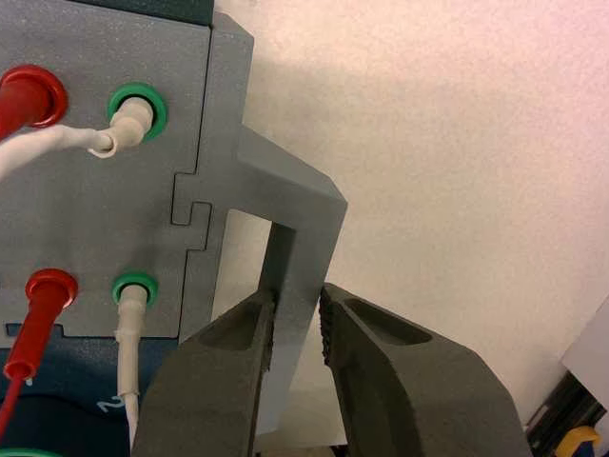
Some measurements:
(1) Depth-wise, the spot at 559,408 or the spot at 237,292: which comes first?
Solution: the spot at 237,292
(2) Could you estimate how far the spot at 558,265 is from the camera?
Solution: 12.2 inches
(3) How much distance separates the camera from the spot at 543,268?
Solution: 12.1 inches
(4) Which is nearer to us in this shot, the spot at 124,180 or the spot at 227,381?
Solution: the spot at 227,381
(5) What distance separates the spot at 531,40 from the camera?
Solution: 8.4 inches
